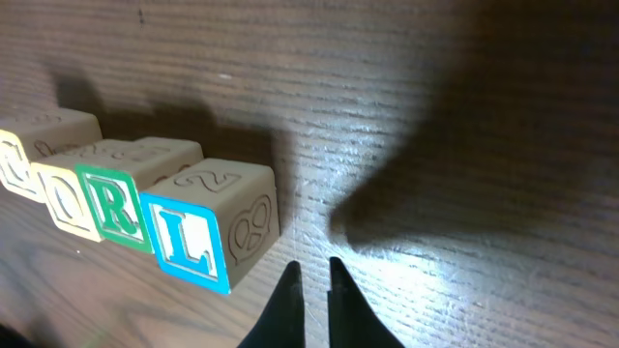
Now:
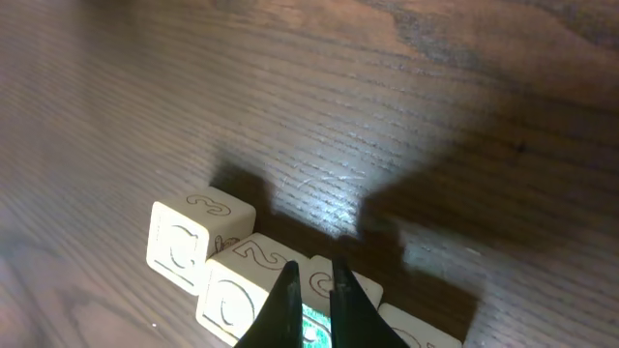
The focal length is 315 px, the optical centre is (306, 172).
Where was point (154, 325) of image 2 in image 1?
[78, 251]
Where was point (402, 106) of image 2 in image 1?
out of view
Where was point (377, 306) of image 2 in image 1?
[193, 166]
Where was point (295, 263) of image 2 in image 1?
on the gripper
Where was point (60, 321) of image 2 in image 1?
[28, 276]
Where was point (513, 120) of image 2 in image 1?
out of view
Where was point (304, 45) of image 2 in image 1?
out of view
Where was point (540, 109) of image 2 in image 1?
out of view
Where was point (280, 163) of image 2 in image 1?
[91, 57]
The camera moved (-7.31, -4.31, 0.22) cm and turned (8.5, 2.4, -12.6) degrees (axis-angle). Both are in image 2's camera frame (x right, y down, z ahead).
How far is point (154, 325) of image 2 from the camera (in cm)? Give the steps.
In image 1: (78, 251)
Lens distortion: small
Without the rotation = (78, 251) rotated by (-8.5, -2.4, 12.6) degrees = (30, 248)
Disparity in x = 30 − 154 = -124 px
Pixels from centre = 30 − 306 = -276 px
Depth = (focal length × move right − pixels from centre × move ahead) / disparity = (315 × (-7.31) − (-276) × 0.22) / (-124) = (-2302.65 − (-60.72)) / (-124) = -2241.93 / (-124) = 18.1 cm
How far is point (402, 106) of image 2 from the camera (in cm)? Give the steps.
In image 1: out of view, so can't triangulate
Estimated depth ≈ 10.5 cm
